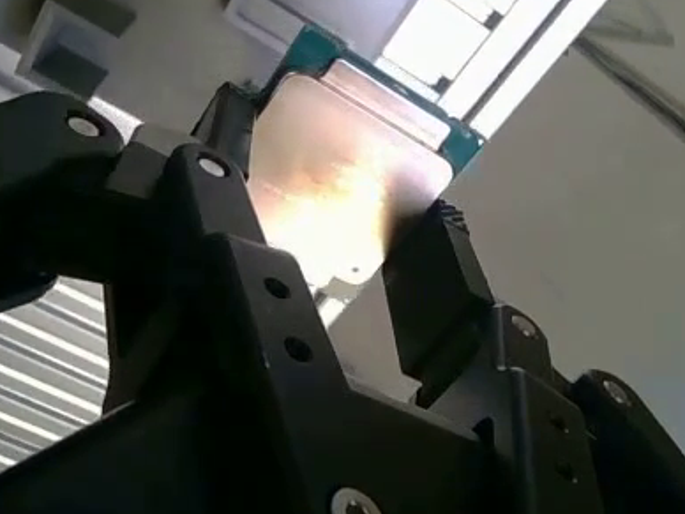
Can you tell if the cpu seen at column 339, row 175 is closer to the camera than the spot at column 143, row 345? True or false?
False.
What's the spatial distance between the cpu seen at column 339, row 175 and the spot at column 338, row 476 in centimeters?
8.5 centimeters.
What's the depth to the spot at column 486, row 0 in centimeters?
32.6 centimeters.
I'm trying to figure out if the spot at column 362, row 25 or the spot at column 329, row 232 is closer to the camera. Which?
The spot at column 329, row 232.
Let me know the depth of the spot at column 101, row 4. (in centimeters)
30.5 centimeters.
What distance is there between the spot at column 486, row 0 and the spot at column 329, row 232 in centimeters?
22.2 centimeters.
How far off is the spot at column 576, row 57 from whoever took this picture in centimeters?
116.7 centimeters.
